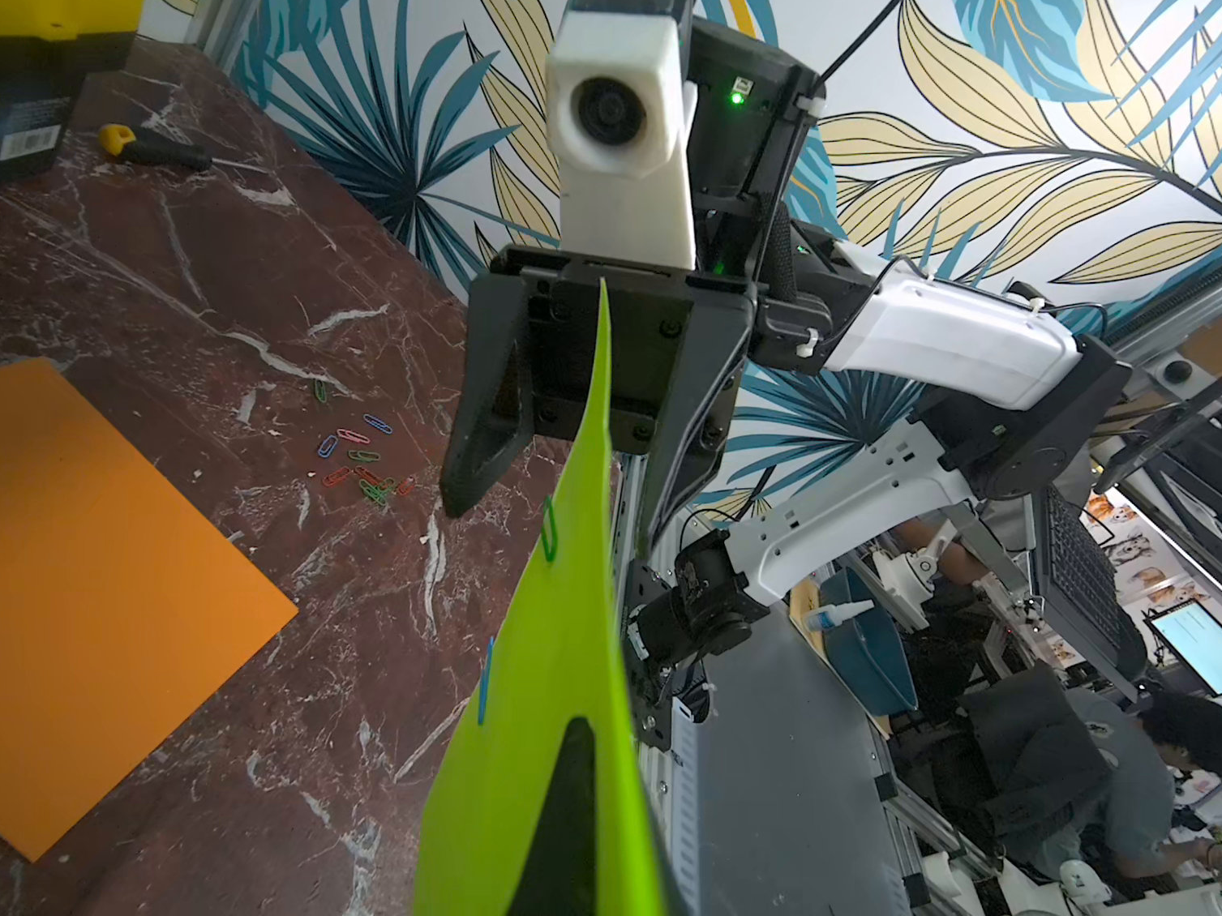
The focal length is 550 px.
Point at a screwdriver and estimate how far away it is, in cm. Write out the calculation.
Pixel: (153, 147)
Endpoints: (99, 139), (252, 165)
Span in pixels = √((252 - 99)² + (165 - 139)²) = 155 px
Actual span ≈ 14.3 cm
Depth = focal length · actual span / span in pixels = 550 · 14.3 / 155 = 50.7 cm
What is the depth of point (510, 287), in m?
0.191
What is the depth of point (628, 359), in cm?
20.4
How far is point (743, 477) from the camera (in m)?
0.853
